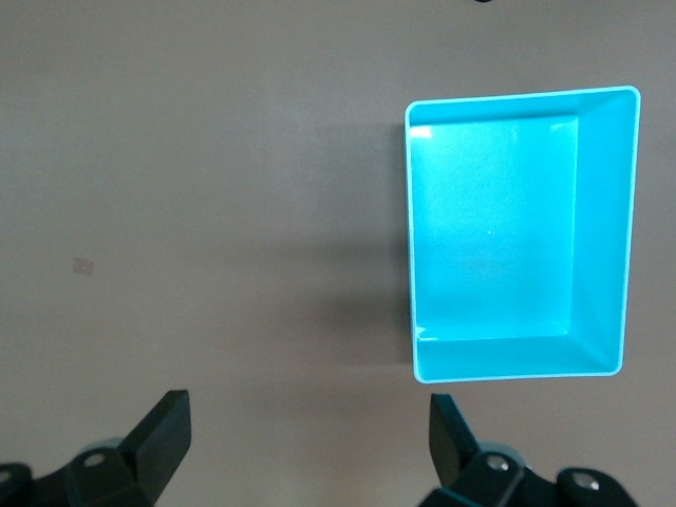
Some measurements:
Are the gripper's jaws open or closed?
The gripper is open, with its two jaws spread wide apart.
how far is the surface at (581, 300) from the blue box near (498, 243) in real life
approximately 5.1 in
What's the distance to the blue box near (498, 243) from the camera position?
approximately 21.6 in
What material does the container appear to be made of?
It appears to be made of smooth, shiny plastic.
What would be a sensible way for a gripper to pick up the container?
Grip one of its thin side walls by the rim, gently enough not to bend it, and lift it slowly.
The surface at (152, 189) is how far from the camera?
approximately 21.9 in
